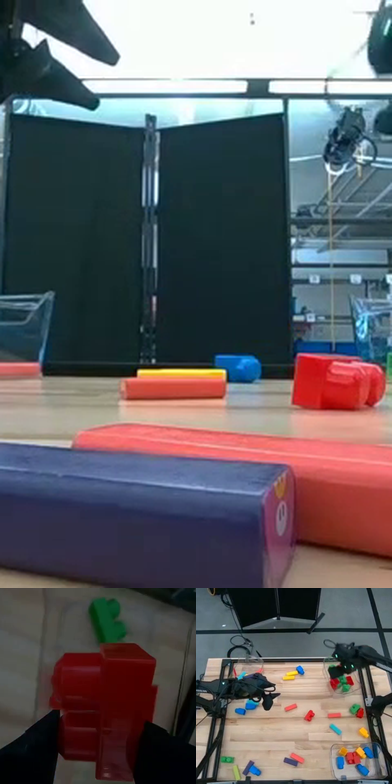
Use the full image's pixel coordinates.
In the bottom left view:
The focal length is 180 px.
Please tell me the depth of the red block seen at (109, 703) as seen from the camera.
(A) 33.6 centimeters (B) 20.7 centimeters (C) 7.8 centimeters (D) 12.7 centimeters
(C)

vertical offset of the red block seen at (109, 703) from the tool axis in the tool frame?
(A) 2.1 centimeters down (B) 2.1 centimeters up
(B)

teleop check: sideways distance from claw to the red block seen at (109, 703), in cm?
0.5 centimeters right

